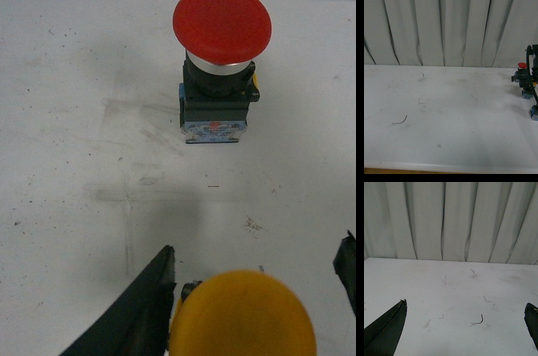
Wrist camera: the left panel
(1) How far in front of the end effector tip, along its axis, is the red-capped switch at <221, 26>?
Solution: 50 millimeters
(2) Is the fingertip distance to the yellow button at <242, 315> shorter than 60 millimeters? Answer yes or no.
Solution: yes
